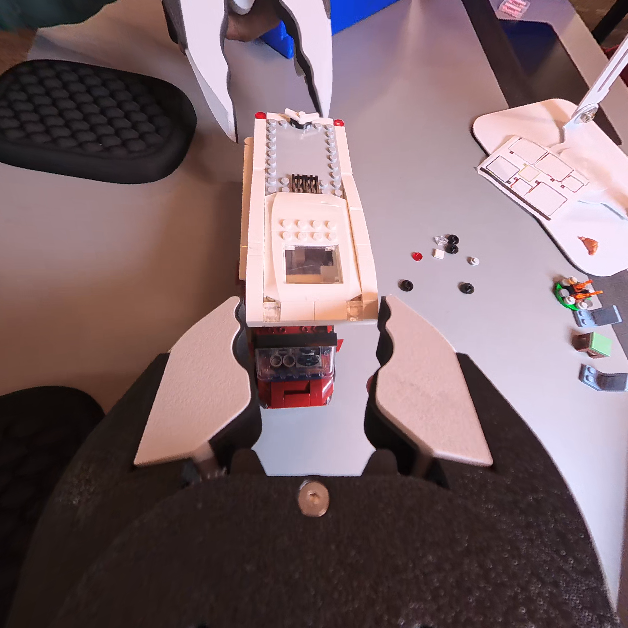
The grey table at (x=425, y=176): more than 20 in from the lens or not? No.
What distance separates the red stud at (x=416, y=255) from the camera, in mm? Roughly 246 mm.
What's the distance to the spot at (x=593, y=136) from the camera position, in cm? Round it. Estimated at 32 cm.
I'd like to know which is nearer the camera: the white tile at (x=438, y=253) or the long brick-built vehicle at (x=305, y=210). The closer one is the long brick-built vehicle.
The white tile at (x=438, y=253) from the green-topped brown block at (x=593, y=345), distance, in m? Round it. 0.15 m or so.
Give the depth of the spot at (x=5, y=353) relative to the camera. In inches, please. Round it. I'd estimate 7 in.
